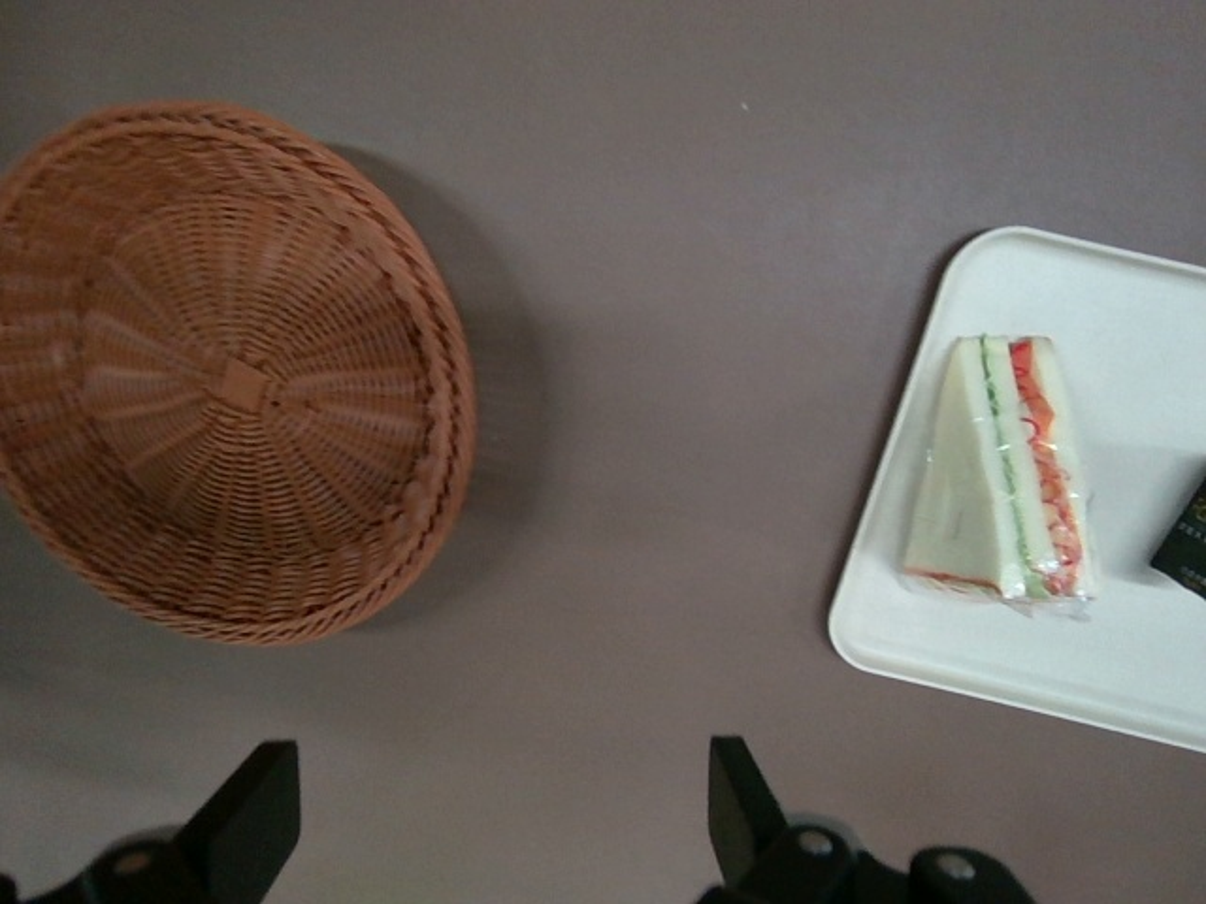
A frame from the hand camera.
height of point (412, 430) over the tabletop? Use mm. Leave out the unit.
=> 17
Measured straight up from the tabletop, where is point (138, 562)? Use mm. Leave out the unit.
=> 38
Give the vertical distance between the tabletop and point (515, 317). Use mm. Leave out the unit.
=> 0
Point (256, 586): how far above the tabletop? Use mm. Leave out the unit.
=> 30
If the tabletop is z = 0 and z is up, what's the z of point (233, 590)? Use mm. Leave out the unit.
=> 34
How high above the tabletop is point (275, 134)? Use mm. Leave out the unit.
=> 58
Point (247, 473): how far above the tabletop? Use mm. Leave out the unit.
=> 16
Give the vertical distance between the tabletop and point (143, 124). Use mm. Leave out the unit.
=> 59
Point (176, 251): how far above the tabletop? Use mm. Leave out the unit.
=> 18
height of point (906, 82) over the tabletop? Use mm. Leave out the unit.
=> 0
